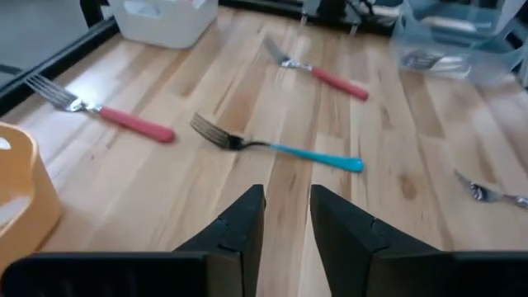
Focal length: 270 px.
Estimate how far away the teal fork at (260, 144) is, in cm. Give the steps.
True size ≈ 20.3 cm
Edge pixels: (190, 125), (358, 172)
Apparent size = √((358 − 190)² + (172 − 125)²) = 174 px
Distance from the camera = focal length × true size ÷ apparent size = 270 × 20.3 ÷ 174 = 31.5 cm
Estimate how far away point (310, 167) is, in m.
0.299
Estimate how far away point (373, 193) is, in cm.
28.5
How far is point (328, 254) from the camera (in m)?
0.085
